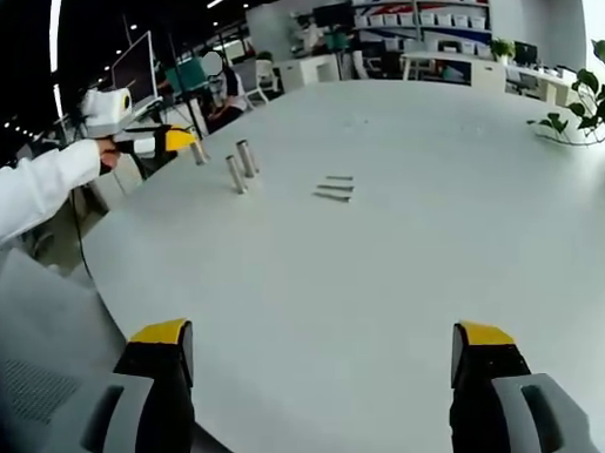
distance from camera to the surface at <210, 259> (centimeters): 28.6
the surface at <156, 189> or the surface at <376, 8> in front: surface at <156, 189>
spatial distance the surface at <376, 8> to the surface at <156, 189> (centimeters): 555.8
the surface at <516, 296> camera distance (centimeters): 15.8
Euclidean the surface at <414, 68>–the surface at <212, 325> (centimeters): 500.4
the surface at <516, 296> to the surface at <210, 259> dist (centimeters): 33.0
